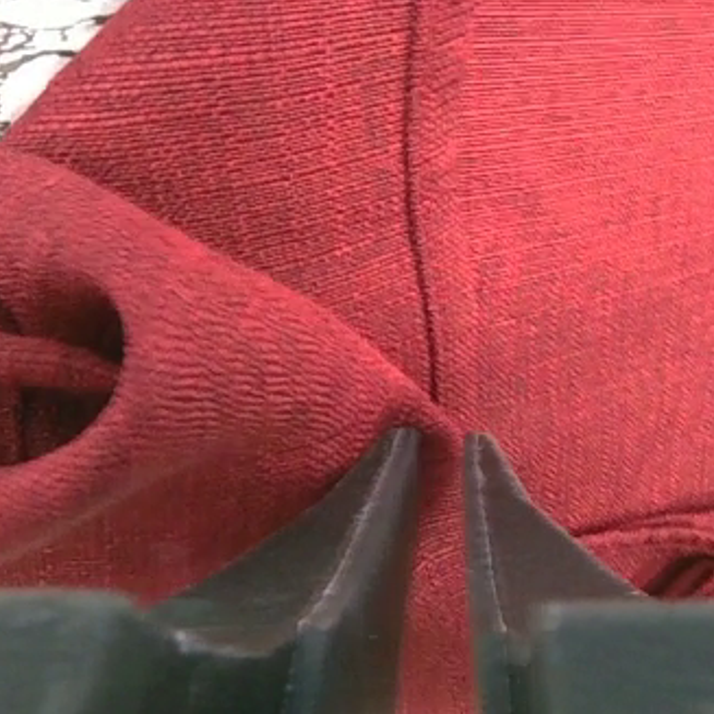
the dark red napkin near (512, 125) from gripper fingertips: 5.9 cm
